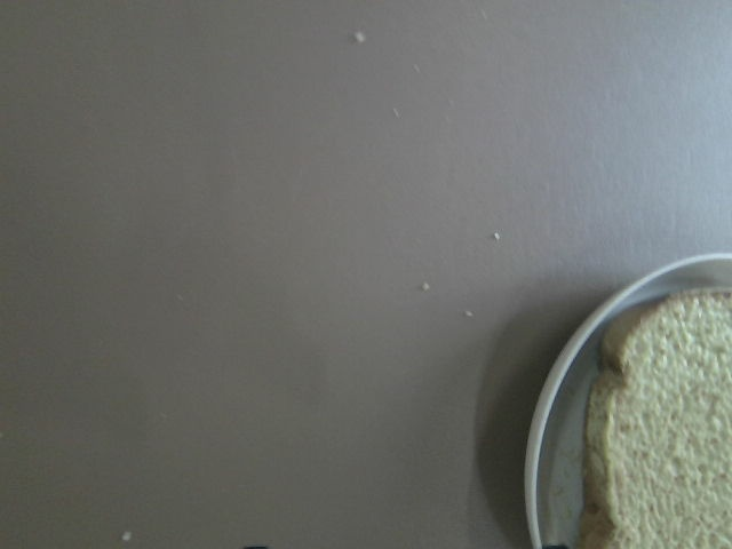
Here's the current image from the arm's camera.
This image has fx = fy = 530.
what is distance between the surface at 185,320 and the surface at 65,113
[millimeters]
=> 87 millimeters
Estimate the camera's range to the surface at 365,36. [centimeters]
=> 22.3 centimeters
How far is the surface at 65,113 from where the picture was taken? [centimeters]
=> 19.3 centimeters
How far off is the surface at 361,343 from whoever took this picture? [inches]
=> 8.9 inches
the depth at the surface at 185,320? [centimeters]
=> 20.6 centimeters
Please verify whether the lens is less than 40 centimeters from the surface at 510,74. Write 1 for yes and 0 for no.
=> 1
